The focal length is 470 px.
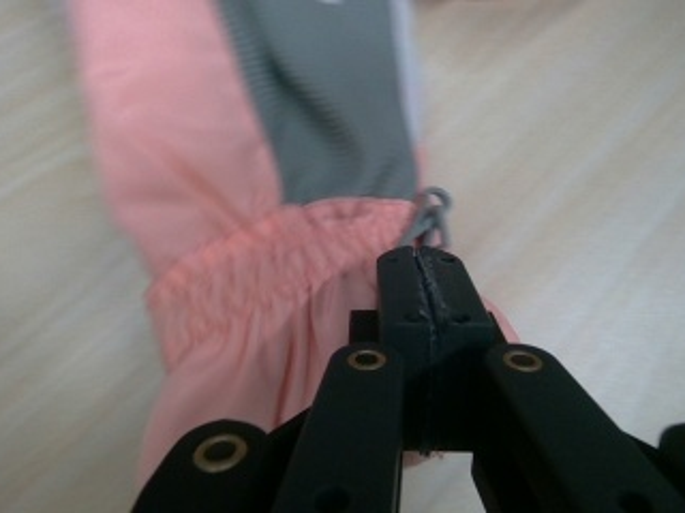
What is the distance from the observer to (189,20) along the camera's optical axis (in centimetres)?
16.7

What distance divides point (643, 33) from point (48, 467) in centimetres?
26.4

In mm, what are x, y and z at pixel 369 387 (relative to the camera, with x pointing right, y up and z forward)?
(4, -19, 66)

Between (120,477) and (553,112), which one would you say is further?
(553,112)

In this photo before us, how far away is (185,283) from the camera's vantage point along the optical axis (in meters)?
0.129

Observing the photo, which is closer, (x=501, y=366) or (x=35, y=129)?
(x=501, y=366)

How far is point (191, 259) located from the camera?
13.4 cm

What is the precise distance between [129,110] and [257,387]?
0.096 meters

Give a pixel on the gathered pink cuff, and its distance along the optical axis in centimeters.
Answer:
[275,287], 13.3 centimeters

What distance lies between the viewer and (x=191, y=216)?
0.142 m

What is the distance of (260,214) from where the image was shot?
14.7 centimetres

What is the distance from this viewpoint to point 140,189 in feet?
0.464

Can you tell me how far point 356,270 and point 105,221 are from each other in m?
0.081

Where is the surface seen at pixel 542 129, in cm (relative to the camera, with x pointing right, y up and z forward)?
(7.6, 4.8, 17.1)

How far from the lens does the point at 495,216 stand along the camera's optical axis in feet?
0.522

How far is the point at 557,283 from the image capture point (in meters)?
0.153

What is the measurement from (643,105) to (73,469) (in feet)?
0.760

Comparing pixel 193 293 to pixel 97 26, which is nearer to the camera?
pixel 193 293
